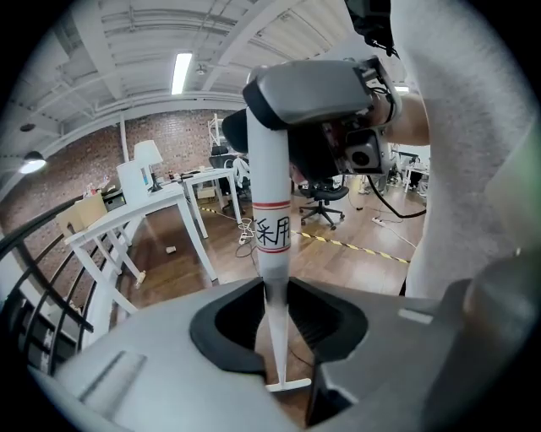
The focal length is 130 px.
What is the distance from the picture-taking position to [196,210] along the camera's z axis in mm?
1354

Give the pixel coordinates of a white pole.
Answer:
[273, 211]

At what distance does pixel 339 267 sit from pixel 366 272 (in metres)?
0.241

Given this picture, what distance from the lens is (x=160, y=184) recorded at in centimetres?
108.0

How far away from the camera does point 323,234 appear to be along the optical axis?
1.437m

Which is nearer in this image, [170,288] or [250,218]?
[170,288]

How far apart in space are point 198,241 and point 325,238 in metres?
1.238

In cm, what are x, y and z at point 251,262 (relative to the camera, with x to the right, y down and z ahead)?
(-20.3, 44.9, 111.6)

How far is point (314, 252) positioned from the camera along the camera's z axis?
1.175 m

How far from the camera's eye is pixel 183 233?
5.353 feet

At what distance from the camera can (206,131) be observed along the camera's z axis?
286.4 centimetres

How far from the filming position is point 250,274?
994mm

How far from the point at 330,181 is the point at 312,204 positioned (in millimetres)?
878

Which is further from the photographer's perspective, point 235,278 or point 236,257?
point 236,257

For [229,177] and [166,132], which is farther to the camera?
[166,132]

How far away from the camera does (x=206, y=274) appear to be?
3.245 ft

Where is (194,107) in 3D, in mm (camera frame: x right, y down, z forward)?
(-2026, -2745, 2402)

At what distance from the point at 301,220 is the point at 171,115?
3.823 meters
